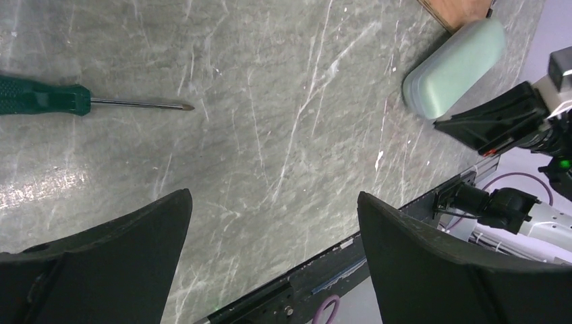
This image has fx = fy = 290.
Input: how much to nudge the hand left or right for the green-handled screwdriver at pixel column 41, row 100
No need to be exact.
Output: 137 mm left
